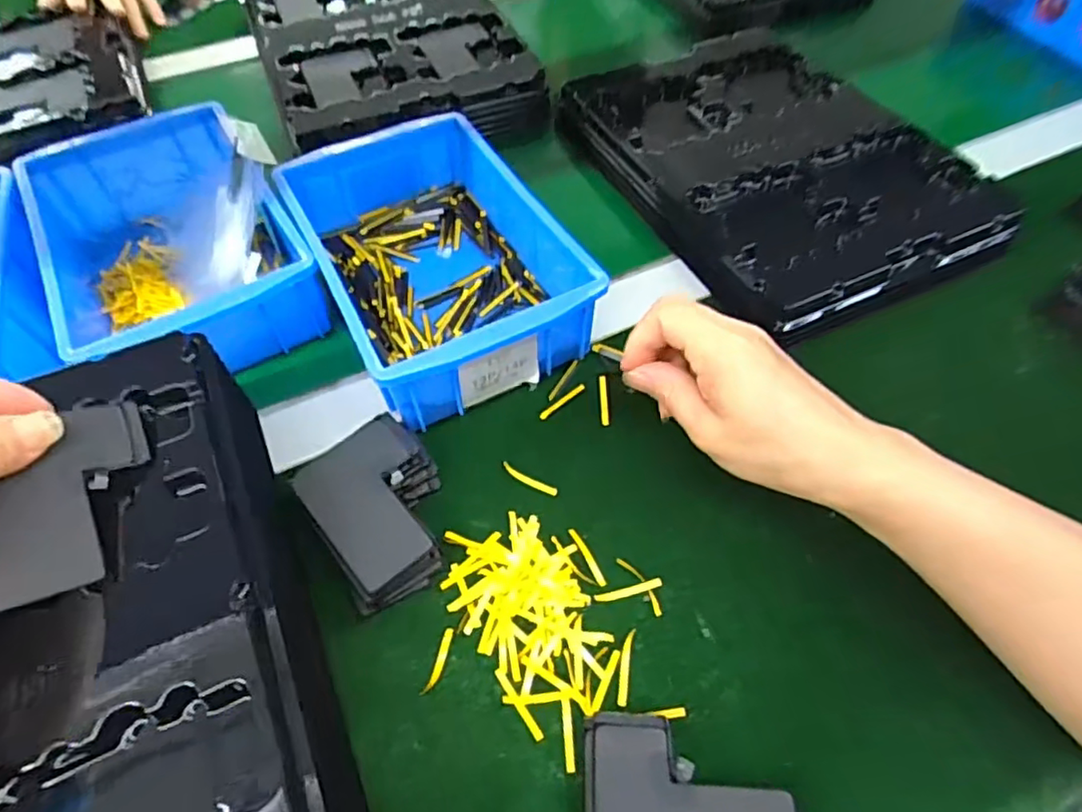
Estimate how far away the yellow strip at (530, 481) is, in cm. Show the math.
Opposite edges: (502, 465), (557, 494)
Physical size ≈ 3.4 cm
Apparent size = sqrt((557 - 502)^2 + (494 - 465)^2) = 62 px
Focal length ≈ 610 px
Distance from the camera = focal length * physical size / apparent size = 610 * 3.4 / 62 = 33.5 cm
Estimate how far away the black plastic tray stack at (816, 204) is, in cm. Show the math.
Opposite edges: (560, 96), (1022, 216)
Physical size ≈ 36.5 cm
Apparent size = sqrt((1022 - 560)^2 + (216 - 96)^2) = 477 px
Distance from the camera = focal length * physical size / apparent size = 610 * 36.5 / 477 = 46.7 cm
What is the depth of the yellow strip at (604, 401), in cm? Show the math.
Opposite edges: (602, 374), (606, 427)
Physical size ≈ 3.1 cm
Apparent size = sqrt((606 - 602)^2 + (427 - 374)^2) = 53 px
Distance from the camera = focal length * physical size / apparent size = 610 * 3.1 / 53 = 35.7 cm
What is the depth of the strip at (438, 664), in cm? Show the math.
Opposite edges: (452, 628), (427, 693)
Physical size ≈ 3.2 cm
Apparent size = sqrt((452 - 427)^2 + (693 - 628)^2) = 70 px
Distance from the camera = focal length * physical size / apparent size = 610 * 3.2 / 70 = 27.9 cm
